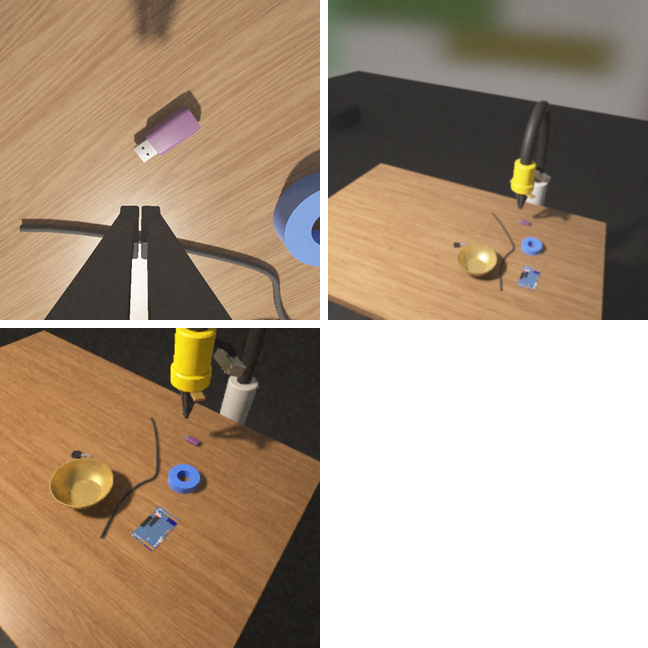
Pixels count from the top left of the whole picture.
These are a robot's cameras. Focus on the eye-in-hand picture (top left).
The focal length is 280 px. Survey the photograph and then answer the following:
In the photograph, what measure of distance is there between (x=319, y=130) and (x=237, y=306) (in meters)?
0.163

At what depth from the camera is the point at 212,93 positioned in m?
0.177

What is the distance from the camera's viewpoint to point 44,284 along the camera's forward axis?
23.1cm

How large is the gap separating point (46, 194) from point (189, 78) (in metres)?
0.129

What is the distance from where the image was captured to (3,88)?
0.169 m

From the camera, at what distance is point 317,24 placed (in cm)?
16.5

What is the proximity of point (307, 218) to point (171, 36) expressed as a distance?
0.484 feet

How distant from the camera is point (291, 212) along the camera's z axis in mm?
191

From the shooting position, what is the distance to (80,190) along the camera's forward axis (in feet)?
0.651

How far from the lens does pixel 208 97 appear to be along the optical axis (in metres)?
0.177

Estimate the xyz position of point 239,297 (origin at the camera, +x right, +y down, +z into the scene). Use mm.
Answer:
(68, 119, 244)

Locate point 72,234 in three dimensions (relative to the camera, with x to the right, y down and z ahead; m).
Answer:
(-0.069, 0.059, 0.213)

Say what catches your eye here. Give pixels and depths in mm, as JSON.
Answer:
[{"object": "plug", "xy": [168, 134], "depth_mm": 175}]

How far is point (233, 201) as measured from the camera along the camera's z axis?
0.207 m
